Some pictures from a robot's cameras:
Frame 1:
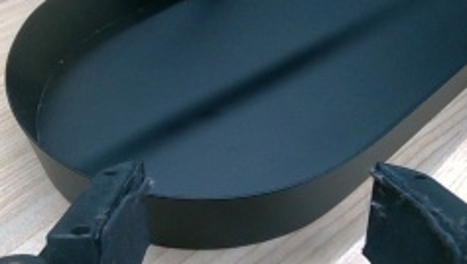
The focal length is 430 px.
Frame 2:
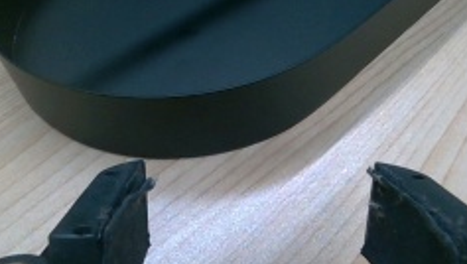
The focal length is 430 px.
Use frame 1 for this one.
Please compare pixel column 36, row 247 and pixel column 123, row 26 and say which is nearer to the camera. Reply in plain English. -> Of pixel column 123, row 26 and pixel column 36, row 247, the one nearer the lens is pixel column 36, row 247.
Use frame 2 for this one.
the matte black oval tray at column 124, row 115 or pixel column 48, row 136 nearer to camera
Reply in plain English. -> Of the matte black oval tray at column 124, row 115 and pixel column 48, row 136, nearest the camera position is the matte black oval tray at column 124, row 115.
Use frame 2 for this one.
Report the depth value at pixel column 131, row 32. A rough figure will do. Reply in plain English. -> Relative to the camera, pixel column 131, row 32 sits at a depth of 19 centimetres.
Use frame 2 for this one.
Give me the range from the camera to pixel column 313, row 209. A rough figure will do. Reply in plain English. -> Pixel column 313, row 209 sits 13 centimetres from the camera.
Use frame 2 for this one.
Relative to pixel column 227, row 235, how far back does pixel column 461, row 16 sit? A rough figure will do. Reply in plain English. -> The additional distance from the camera to pixel column 461, row 16, beyond pixel column 227, row 235, is 6 centimetres.
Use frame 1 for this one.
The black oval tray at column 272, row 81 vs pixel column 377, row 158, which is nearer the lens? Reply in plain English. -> Between the black oval tray at column 272, row 81 and pixel column 377, row 158, the one that comes first in depth is pixel column 377, row 158.
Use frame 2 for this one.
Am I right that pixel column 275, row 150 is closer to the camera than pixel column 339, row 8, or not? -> yes
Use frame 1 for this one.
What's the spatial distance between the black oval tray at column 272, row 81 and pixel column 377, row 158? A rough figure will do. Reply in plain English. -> Measured in 3D, the distance from the black oval tray at column 272, row 81 to pixel column 377, row 158 is 6 centimetres.
